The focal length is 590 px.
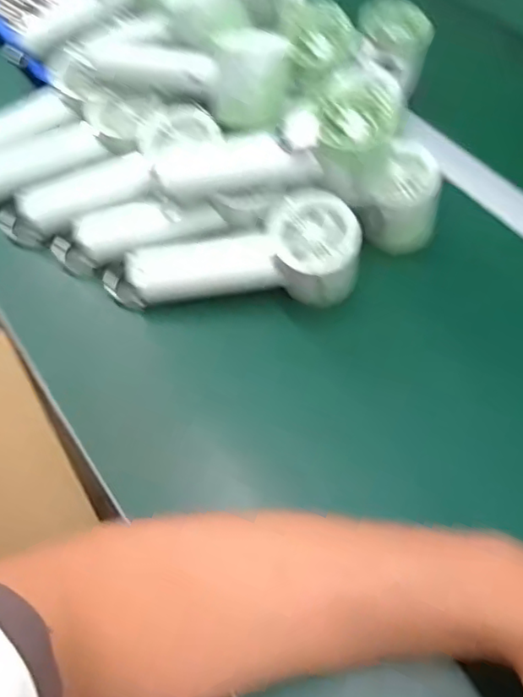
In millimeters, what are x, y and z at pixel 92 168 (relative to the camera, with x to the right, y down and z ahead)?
(-144, -155, 503)

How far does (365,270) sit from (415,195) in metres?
0.125

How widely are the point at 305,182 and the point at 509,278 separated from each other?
8.52 inches

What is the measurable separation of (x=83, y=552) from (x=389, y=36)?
54.2cm

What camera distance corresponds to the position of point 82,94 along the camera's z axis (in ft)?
1.682

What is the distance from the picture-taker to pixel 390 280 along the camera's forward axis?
0.572 metres

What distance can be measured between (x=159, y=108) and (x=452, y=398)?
0.369 m

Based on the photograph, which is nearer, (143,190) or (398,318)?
(143,190)

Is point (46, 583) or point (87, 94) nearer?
point (46, 583)

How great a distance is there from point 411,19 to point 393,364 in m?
0.341

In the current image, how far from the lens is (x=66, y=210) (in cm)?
48.7

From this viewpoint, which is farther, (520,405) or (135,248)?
(520,405)

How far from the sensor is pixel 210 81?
481 millimetres

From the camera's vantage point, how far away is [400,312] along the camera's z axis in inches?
22.58

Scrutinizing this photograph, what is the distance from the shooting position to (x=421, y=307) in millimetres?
565

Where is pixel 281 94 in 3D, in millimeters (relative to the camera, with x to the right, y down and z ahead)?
(17, -210, 483)

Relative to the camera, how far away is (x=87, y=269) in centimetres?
49.9

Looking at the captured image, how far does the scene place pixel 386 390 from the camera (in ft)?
1.907

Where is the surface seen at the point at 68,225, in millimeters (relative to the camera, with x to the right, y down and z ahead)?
(-159, -103, 486)

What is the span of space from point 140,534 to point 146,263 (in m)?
0.224

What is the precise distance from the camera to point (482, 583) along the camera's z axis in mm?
300

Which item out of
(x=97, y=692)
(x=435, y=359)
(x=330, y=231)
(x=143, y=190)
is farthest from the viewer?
(x=435, y=359)

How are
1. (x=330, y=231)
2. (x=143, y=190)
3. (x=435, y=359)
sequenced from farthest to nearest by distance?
(x=435, y=359) → (x=143, y=190) → (x=330, y=231)
